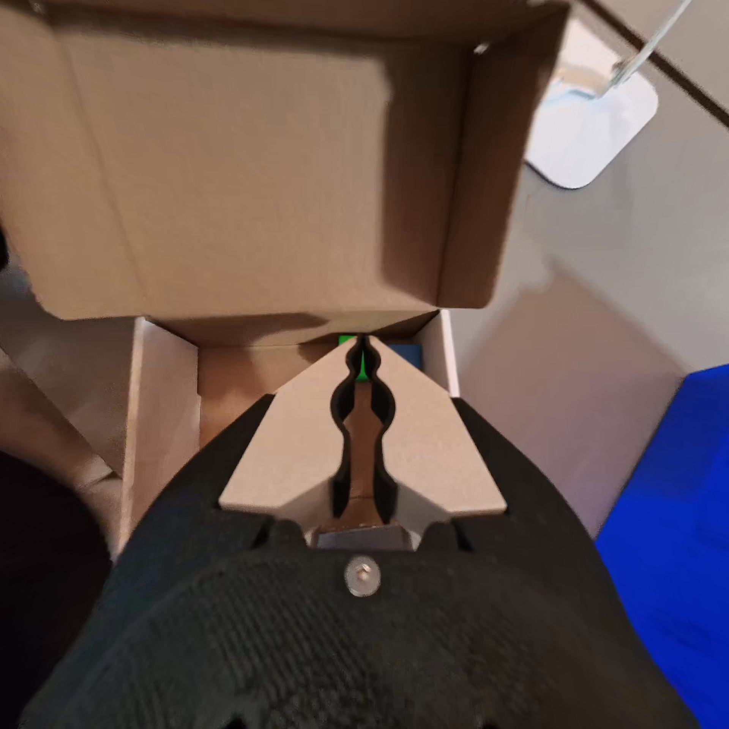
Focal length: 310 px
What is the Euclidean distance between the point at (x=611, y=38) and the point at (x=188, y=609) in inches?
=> ~20.7 inches.
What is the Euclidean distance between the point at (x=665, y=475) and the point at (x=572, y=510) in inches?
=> ~7.9 inches.
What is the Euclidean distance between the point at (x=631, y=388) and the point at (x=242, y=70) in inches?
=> ~11.8 inches.
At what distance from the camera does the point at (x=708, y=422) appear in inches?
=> ~7.6 inches.
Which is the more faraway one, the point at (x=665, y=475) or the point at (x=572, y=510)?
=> The point at (x=665, y=475).
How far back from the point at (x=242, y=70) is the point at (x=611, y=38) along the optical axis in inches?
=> ~7.9 inches.
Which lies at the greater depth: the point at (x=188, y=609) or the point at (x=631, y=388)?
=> The point at (x=631, y=388).
